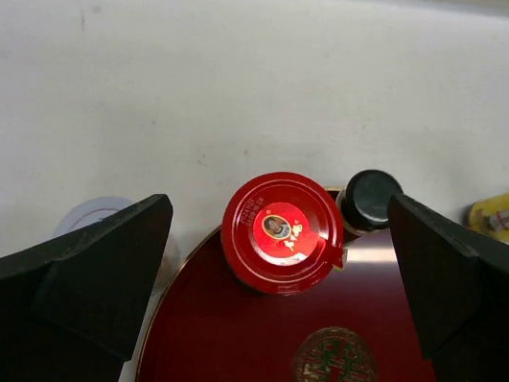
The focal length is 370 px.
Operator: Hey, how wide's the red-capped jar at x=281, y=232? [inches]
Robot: I'd say 2.6 inches.
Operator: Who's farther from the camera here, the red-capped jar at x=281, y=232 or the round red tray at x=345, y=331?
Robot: I think the round red tray.
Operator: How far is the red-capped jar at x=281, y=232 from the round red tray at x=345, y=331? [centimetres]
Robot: approx 16.6 centimetres
